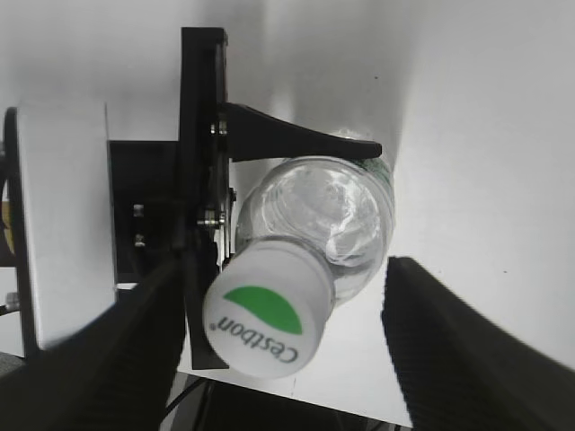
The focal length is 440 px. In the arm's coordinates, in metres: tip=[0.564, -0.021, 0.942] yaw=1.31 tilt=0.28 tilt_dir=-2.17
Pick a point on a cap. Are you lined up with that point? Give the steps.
Cap: at (268, 305)
Spot straight below the gripper: (285, 291)
Offset right in the picture ≈ -0.001 m
Offset up in the picture ≈ 0.002 m
Picture right, in the arm's axes = (cos(yaw), sin(yaw)) = (cos(1.31), sin(1.31)) = (0.258, 0.966)
Picture up, in the arm's axes = (-sin(yaw), cos(yaw)) = (-0.966, 0.258)
Move = offset right · picture right + offset up · picture up = -0.001 · (0.258, 0.966) + 0.002 · (-0.966, 0.258) = (-0.002, 0.000) m
Target = tip + move = (0.564, -0.021) + (-0.002, 0.000) = (0.562, -0.021) m
Distance to move = √((-0.002)² + 0.000²) = 0.002 m
Lined up (within 0.02 m)? 0.002 < 0.02, so yes
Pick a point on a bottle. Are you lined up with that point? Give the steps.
Bottle: at (314, 229)
Spot straight below the gripper: (285, 291)
Offset right in the picture ≈ -0.002 m
Offset up in the picture ≈ -0.005 m (as if seen from straight overhead; perspective puts the point's pixel above the landing spot)
Picture right, in the arm's axes = (cos(yaw), sin(yaw)) = (cos(1.31), sin(1.31)) = (0.258, 0.966)
Picture up, in the arm's axes = (-sin(yaw), cos(yaw)) = (-0.966, 0.258)
Move = offset right · picture right + offset up · picture up = -0.002 · (0.258, 0.966) + (-0.005) · (-0.966, 0.258) = (0.004, -0.003) m
Target = tip + move = (0.564, -0.021) + (0.004, -0.003) = (0.568, -0.024) m
Distance to move = √(0.004² + (-0.003)²) = 0.005 m
Lined up (within 0.02 m)? 0.005 < 0.02, so yes
